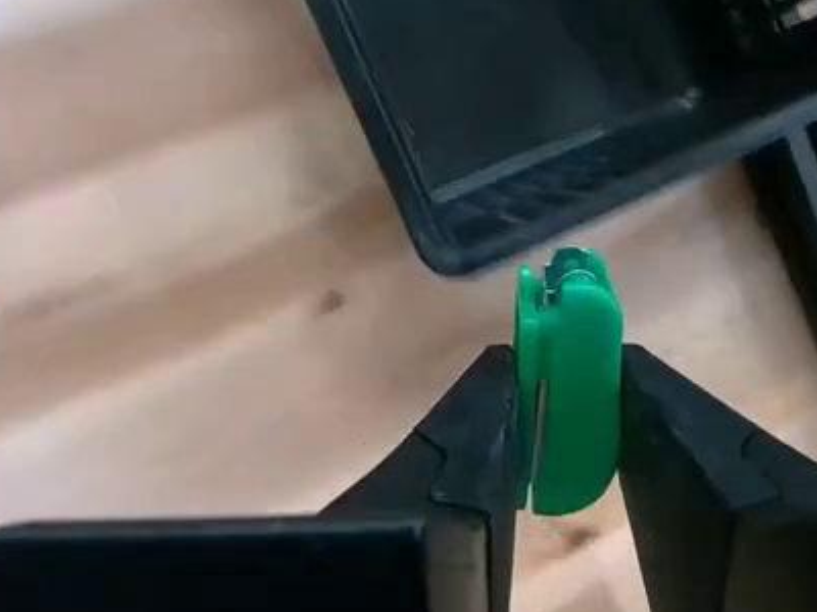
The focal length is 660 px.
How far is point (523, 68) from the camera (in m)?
0.17
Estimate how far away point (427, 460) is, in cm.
6.8
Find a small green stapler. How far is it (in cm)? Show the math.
Pixel: (568, 360)
Endpoints: (568, 247), (568, 513)
Size in pixels = 513 - 247 = 266 px
Real size ~ 4.0 cm
Depth = focal length * real size / size in pixels = 660 * 4.0 / 266 = 9.9 cm
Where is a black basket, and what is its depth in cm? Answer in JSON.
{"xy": [579, 76], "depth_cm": 17.6}
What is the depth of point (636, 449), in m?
0.09
